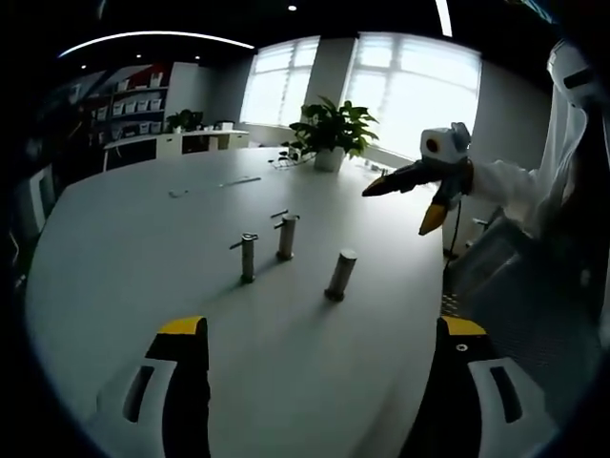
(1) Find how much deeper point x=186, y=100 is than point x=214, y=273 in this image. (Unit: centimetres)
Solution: 307.3 cm
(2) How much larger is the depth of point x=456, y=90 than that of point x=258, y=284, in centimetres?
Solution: 130.6 cm
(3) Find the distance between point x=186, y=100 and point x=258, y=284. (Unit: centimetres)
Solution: 544.0 cm
